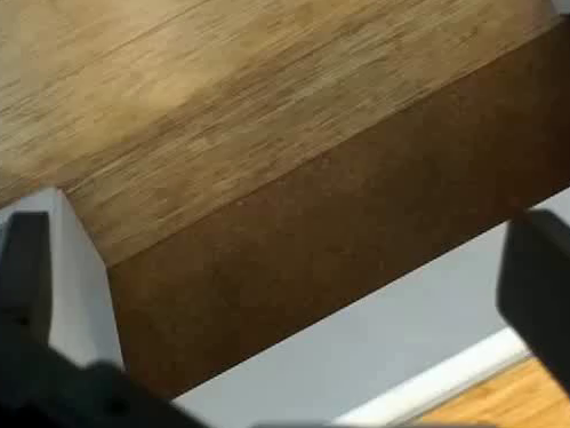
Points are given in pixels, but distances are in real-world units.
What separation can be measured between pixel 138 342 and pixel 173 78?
1.350 ft

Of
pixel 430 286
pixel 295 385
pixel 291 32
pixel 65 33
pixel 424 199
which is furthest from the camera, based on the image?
pixel 424 199

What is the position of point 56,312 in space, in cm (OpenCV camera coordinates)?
(-17.2, 7.6, 62.0)

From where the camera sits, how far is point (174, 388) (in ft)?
4.354

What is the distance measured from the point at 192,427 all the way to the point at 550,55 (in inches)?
54.03

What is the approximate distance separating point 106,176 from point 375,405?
78.8 centimetres

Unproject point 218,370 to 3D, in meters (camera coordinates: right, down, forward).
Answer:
(-0.107, 0.245, 1.341)

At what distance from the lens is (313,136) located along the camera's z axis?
4.285ft

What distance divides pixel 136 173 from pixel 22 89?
0.694 ft

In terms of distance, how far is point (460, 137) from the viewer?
53.89 inches

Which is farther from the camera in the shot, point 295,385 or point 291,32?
point 291,32

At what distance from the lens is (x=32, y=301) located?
0.414ft

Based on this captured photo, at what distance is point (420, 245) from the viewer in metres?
1.392

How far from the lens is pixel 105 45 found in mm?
1191

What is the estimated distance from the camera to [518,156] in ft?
4.594

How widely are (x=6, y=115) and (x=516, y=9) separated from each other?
78.5 centimetres

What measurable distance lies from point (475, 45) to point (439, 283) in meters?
0.778

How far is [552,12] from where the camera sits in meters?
1.358

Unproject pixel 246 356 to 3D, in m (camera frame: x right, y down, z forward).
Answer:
(-0.065, 0.223, 1.350)

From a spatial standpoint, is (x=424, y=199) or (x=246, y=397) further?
(x=424, y=199)

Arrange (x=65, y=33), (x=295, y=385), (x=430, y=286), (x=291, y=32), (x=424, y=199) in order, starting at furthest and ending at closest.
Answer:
1. (x=424, y=199)
2. (x=291, y=32)
3. (x=65, y=33)
4. (x=430, y=286)
5. (x=295, y=385)

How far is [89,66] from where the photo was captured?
119.1 centimetres

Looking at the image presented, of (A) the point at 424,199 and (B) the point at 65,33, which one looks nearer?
(B) the point at 65,33
